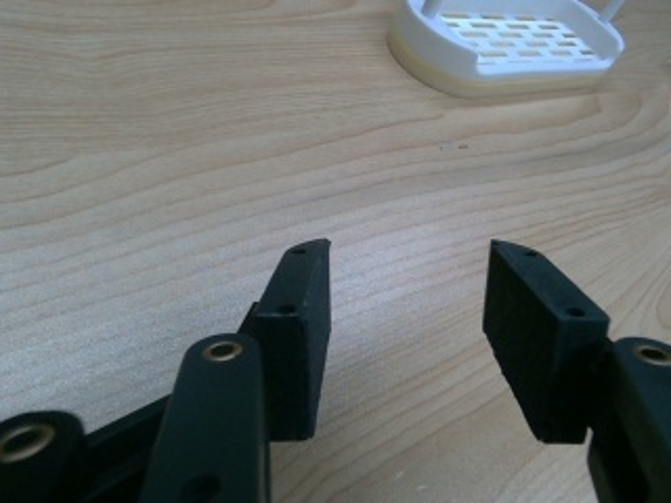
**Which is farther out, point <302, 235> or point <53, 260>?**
point <302, 235>

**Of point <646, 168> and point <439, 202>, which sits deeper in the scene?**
point <646, 168>

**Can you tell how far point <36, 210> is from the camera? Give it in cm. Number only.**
13

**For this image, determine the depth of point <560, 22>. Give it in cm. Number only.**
30

